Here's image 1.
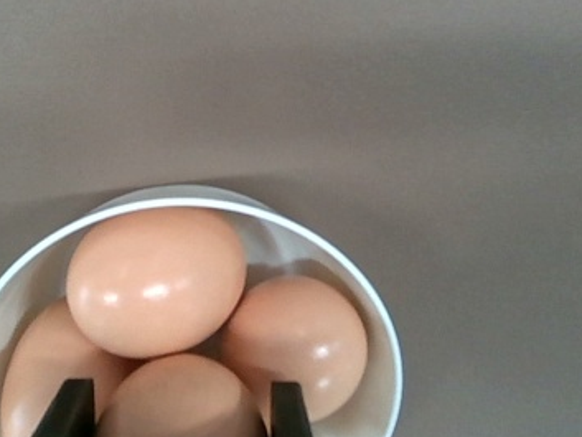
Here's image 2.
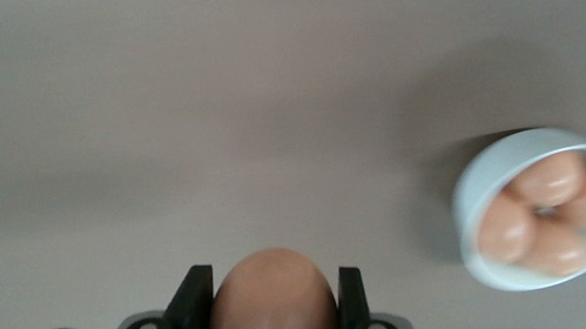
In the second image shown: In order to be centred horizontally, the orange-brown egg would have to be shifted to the left.
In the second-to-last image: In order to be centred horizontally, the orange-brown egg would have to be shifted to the right.
